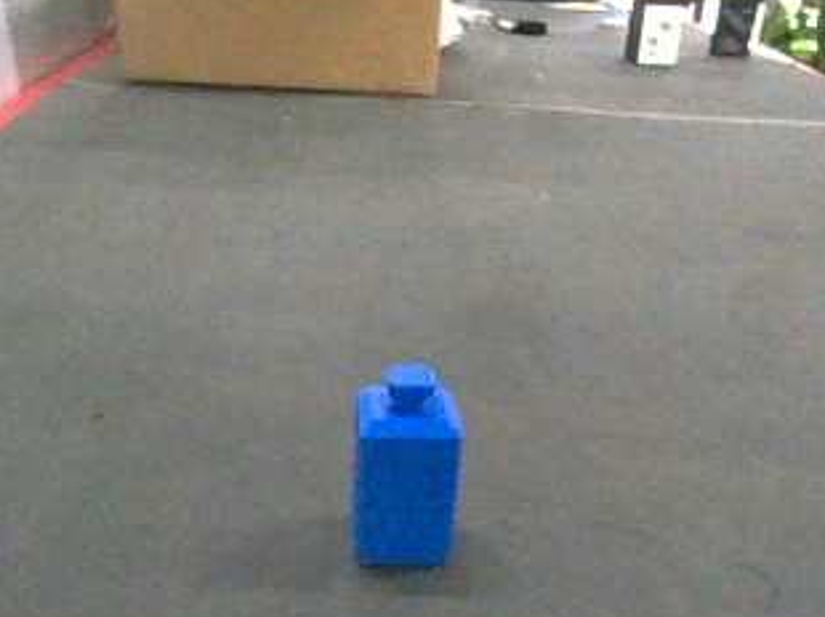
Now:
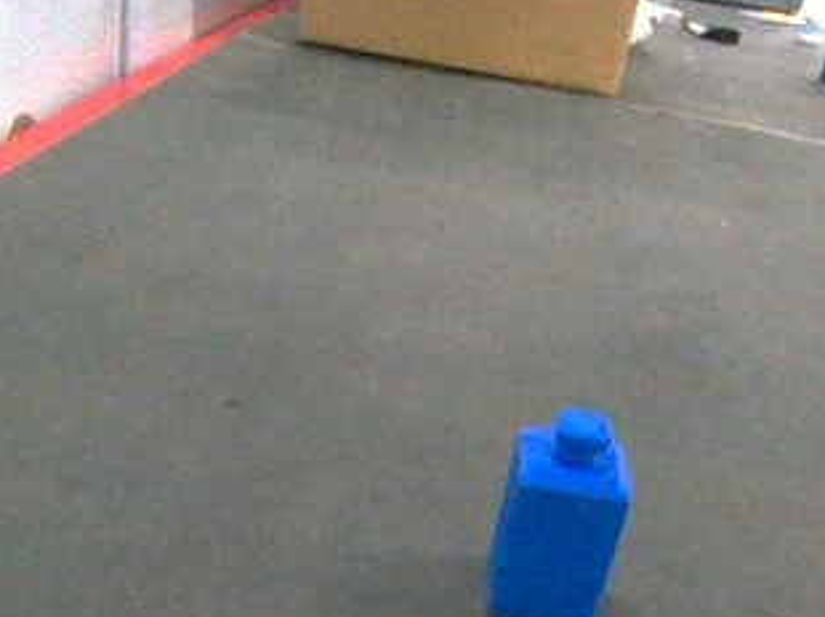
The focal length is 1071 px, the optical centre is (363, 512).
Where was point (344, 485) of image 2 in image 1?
[211, 473]
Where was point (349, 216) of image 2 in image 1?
[191, 236]
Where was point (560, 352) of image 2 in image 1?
[401, 330]
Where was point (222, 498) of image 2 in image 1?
[97, 501]
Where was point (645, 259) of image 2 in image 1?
[473, 238]
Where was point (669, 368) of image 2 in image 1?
[503, 331]
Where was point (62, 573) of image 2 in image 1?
out of view
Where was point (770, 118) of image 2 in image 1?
[580, 98]
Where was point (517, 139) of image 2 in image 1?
[344, 146]
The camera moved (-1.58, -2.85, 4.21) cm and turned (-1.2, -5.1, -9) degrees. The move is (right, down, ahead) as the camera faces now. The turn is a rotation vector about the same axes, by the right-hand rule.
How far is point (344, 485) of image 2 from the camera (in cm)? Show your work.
Same point in image 1: (211, 473)
Lens distortion: small
With the camera's turn undone = (211, 473) rotated by (1.2, 5.1, 9) degrees = (316, 435)
Disparity in y = 435 - 485 = -50 px
Pixels from centre = 435 - 512 = -77 px
Depth = (focal length * move down - pixels from centre * move ahead) / disparity = (1071 * (-2.85) - (-77) * 4.21) / (-50) = (-3052.35 - (-324.17)) / (-50) = -2728.18 / (-50) = 54.6 cm
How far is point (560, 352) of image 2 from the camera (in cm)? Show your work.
Same point in image 1: (401, 330)
Lens distortion: small
With the camera's turn undone = (401, 330) rotated by (1.2, 5.1, 9) degrees = (527, 321)
Disparity in x = 527 - 560 = -33 px
Pixels from centre = 527 - 363 = 164 px
Depth = (focal length * move right - pixels from centre * move ahead) / disparity = (1071 * (-1.58) - 164 * 4.21) / (-33) = (-1692.18 - 690.44) / (-33) = -2382.62 / (-33) = 72.2 cm
